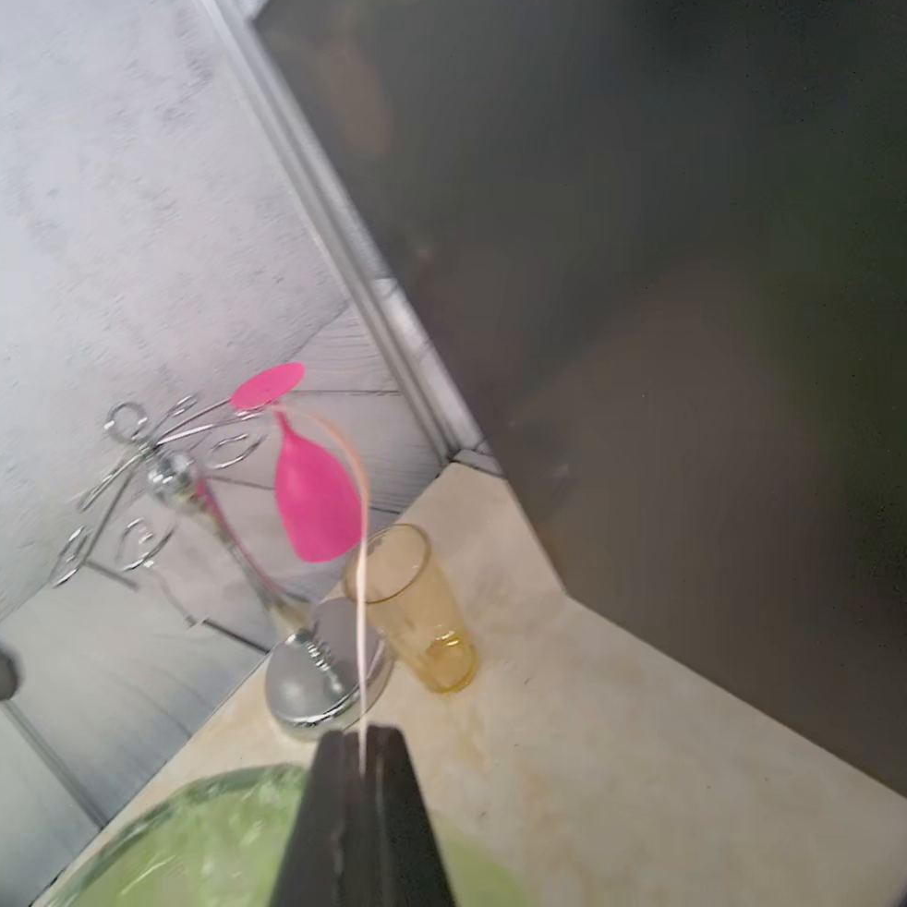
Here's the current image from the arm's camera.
the monitor @ (833, 184) forward offset from the gripper tips along the gripper's axis	5.8 centimeters.
L/R of the monitor @ (833, 184) w.r.t. gripper	Right.
